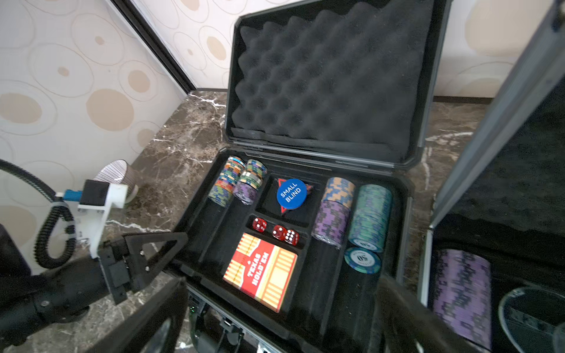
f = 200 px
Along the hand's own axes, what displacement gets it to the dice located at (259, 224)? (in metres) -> Shift 0.03 metres left, 0.11 metres down and 0.18 metres forward.
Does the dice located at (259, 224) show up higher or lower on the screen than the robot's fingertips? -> In the picture, the dice located at (259, 224) appears higher than the robot's fingertips.
